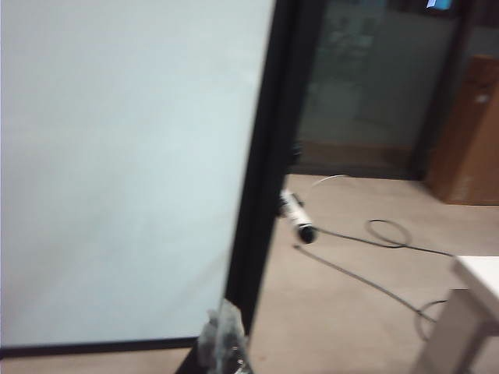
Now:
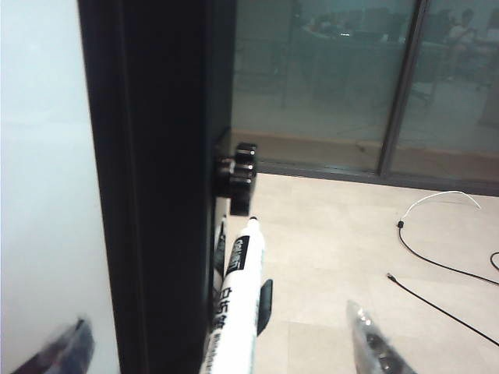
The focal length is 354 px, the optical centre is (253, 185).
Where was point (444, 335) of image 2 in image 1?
[338, 284]
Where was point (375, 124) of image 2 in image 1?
hidden
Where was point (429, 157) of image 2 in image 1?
[317, 147]
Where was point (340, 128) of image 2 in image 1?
hidden
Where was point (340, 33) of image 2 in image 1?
hidden
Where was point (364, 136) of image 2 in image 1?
hidden
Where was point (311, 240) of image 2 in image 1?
hidden
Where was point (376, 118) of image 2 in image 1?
hidden
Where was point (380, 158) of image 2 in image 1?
hidden
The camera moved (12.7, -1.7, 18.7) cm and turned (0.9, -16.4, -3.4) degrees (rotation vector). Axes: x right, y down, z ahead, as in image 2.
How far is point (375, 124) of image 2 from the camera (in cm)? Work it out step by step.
Match in image 1: hidden, so can't triangulate
Depth by eye ≈ 203.6 cm
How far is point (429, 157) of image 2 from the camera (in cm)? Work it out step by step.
Match in image 1: (317, 147)
Lens distortion: small
Corrected for the turn = (317, 147) rotated by (-0.9, 16.4, 3.4) degrees = (433, 157)
Shift in x = 433 - 429 = 4 px, too small to triangulate
Depth by eye ≈ 210.6 cm
